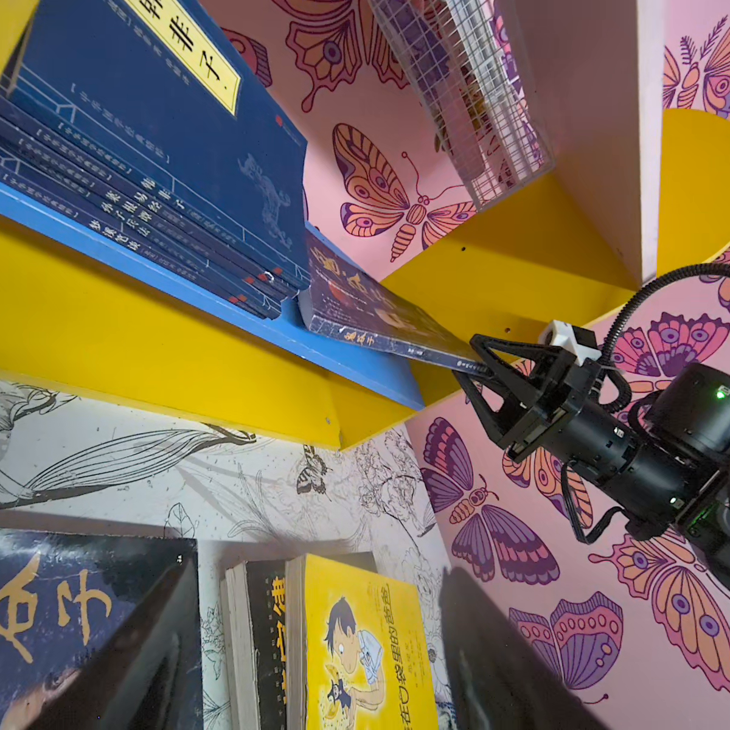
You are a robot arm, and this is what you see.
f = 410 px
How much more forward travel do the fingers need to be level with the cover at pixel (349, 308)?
Approx. 10.6 in
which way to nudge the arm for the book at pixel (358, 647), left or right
Right
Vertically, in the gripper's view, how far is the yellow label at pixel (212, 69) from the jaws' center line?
4.8 in up
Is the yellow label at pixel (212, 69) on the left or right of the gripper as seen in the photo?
Left
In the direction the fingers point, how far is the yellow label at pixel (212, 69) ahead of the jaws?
Approx. 9.6 in
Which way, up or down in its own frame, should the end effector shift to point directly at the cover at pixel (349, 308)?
Down
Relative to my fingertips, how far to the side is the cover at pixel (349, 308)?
1.3 in to the right
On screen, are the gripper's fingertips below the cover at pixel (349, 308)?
Yes
